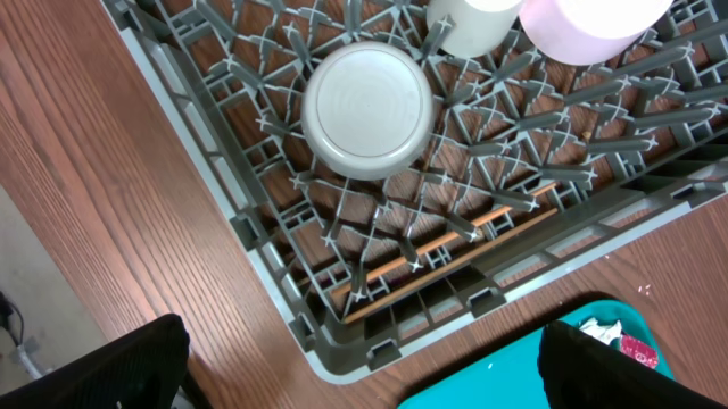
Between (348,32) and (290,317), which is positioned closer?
(290,317)

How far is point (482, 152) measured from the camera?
14.03 inches

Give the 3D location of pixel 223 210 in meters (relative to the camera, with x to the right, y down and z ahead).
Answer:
(-0.109, 0.004, 0.285)

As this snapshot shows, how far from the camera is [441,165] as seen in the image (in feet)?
1.231

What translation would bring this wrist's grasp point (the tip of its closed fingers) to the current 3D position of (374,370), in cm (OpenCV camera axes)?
(0.9, 10.1, 20.5)

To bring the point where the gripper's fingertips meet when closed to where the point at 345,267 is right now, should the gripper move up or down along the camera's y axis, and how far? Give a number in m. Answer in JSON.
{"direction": "down", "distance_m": 0.030}

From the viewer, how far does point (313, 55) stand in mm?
356

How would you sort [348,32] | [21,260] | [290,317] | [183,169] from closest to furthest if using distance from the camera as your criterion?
1. [290,317]
2. [348,32]
3. [183,169]
4. [21,260]

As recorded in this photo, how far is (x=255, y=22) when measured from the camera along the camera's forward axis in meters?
0.358

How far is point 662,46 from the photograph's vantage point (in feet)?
1.144

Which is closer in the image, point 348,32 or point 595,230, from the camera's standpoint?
point 595,230

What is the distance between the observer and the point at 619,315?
0.392 meters

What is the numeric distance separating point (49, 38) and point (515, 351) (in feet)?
1.917

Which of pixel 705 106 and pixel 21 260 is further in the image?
pixel 21 260

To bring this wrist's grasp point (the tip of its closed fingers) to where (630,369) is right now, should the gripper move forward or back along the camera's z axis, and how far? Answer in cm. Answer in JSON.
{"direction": "back", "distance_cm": 2.8}

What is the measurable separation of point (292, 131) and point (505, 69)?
8.15 inches

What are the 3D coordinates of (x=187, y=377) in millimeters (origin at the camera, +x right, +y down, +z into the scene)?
(-199, 192, 409)

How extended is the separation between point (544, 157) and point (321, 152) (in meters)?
0.227

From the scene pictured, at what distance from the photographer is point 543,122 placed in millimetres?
331

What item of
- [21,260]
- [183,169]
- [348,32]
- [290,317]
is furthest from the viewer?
[21,260]

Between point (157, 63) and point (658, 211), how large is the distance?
1.374 feet

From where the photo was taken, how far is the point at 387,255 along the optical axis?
0.382 m

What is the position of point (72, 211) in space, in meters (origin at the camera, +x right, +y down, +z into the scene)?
(-0.310, 0.007, 0.386)

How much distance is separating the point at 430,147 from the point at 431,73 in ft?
0.234

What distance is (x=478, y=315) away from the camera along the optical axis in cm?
29.7

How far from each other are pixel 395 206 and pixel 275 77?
0.172 meters

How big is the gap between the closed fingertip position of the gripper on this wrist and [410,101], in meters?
0.220
